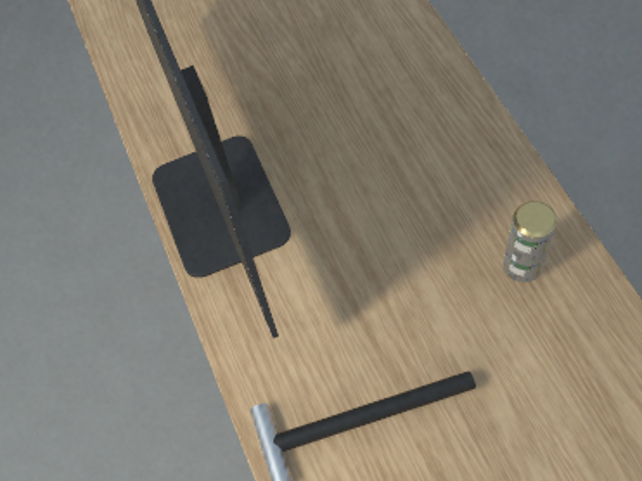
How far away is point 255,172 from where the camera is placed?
4.345ft

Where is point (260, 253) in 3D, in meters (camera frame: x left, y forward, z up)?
(0.091, 1.256, -0.019)

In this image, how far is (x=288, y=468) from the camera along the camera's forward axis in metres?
1.08

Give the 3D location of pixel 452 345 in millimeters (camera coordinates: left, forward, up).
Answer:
(-176, 1166, -142)

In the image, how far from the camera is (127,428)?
2.05 meters

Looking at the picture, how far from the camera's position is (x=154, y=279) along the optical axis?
2.25m

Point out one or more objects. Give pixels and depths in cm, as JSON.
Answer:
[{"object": "hammer", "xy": [343, 421], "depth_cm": 109.9}, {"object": "monitor", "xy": [186, 173], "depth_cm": 133.5}]

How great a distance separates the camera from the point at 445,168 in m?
1.31

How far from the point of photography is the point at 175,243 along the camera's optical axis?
1.27 meters

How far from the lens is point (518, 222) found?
1.10 metres

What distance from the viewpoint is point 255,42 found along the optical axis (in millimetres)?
1471
